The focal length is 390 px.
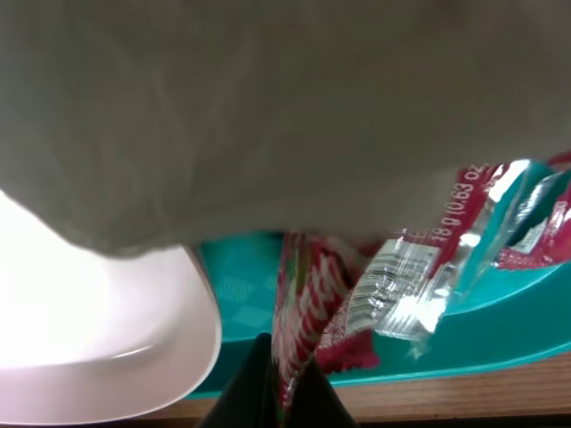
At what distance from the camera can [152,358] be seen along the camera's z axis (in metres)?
0.14

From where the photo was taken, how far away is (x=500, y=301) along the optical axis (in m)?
0.12

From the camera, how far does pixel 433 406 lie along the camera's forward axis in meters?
0.20

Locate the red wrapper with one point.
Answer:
(311,306)

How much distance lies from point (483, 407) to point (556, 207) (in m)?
0.15

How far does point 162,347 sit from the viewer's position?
0.442 feet

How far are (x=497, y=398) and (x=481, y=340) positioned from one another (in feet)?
0.31

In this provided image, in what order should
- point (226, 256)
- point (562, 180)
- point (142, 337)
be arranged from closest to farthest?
point (562, 180), point (226, 256), point (142, 337)

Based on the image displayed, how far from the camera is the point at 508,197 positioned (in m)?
0.09

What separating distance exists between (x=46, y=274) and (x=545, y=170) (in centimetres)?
14.1

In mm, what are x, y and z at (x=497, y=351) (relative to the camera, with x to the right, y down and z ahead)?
(67, 43, 122)

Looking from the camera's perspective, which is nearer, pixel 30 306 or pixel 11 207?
pixel 11 207

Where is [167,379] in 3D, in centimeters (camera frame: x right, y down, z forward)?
(-4.1, 5.7, 13.1)

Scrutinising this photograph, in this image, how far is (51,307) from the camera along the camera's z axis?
5.19 inches

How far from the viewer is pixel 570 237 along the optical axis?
95 millimetres

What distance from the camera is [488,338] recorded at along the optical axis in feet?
0.41

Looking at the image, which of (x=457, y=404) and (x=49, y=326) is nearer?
(x=49, y=326)

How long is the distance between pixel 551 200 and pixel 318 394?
2.83 inches
